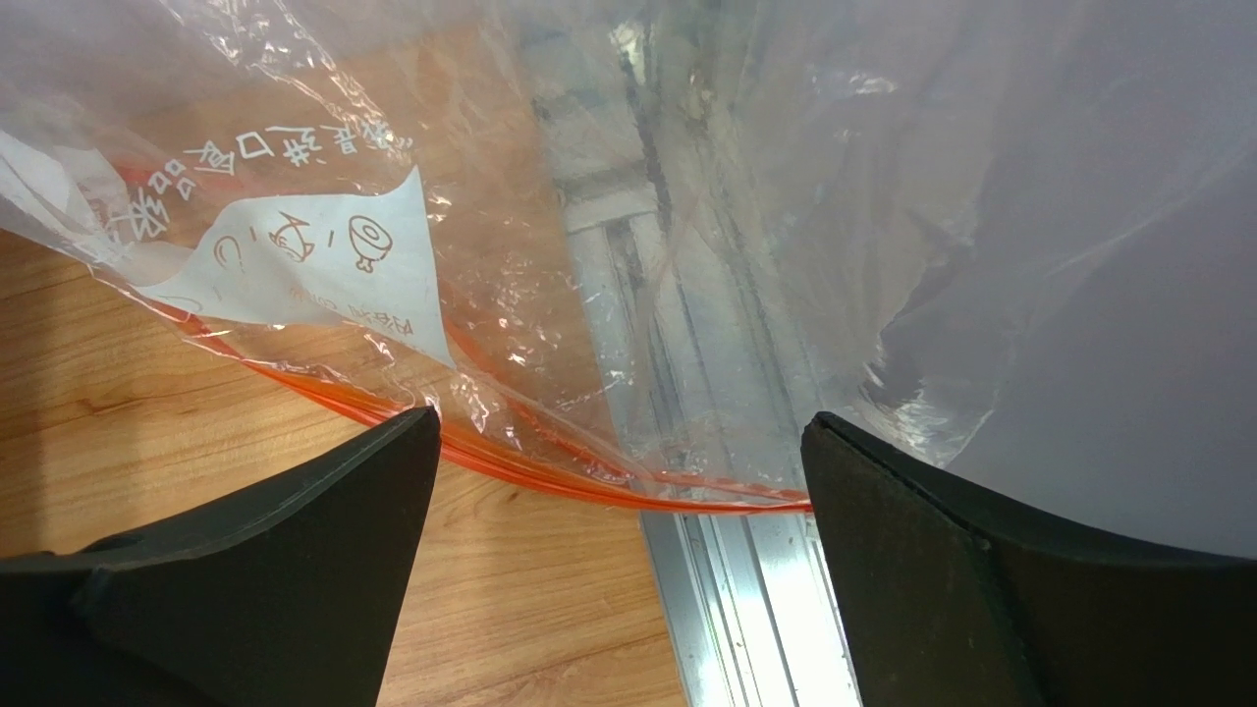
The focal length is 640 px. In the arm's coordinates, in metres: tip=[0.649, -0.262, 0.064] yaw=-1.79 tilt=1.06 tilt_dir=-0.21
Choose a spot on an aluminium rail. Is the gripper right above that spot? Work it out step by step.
Aluminium rail: pixel (745, 604)
Where the gripper would land: (622, 432)
Gap right in the image ≈ 0.034 m
Gap up in the image ≈ -0.049 m
Image right, in the arm's axes = (cos(yaw), sin(yaw)) = (cos(-1.79), sin(-1.79)) = (-0.217, -0.976)
Image up, in the arm's axes = (-sin(yaw), cos(yaw)) = (0.976, -0.217)
Move = gap right × image right + gap up × image up = 0.034 × (-0.217, -0.976) + (-0.049) × (0.976, -0.217) = (-0.055, -0.023) m
Goal = tip + move = (0.649, -0.262) + (-0.055, -0.023) = (0.594, -0.285) m
Distance to move = √((-0.055)² + (-0.023)²) = 0.060 m
Lined up (within 0.02 m)? 0.060 ≥ 0.02, so no
